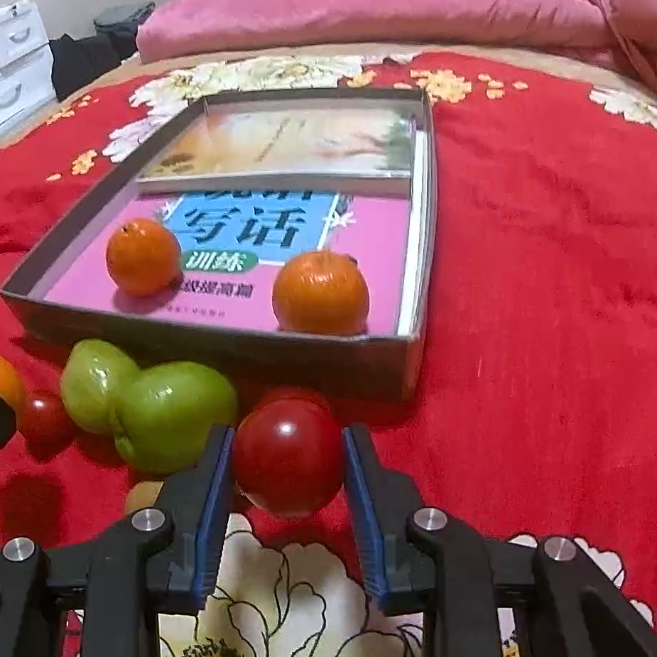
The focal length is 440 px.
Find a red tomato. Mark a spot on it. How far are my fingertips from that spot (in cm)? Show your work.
Where the fingertips would meet: at (295, 444), depth ≈ 12.9 cm
Red tomato: at (290, 443), depth ≈ 10.4 cm
Forward = object depth − fingertip depth = 10.4 − 12.9 = -2.5 cm
Right of the fingertips ≈ -0.2 cm
Down from the fingertips ≈ -0.7 cm
Distance = √(forward² + right² + down²) = √((-2.5)² + (-0.2)² + (-0.7)²) = 2.6 cm
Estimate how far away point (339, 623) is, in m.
0.116
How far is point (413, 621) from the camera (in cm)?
10.9
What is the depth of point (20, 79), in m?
1.158
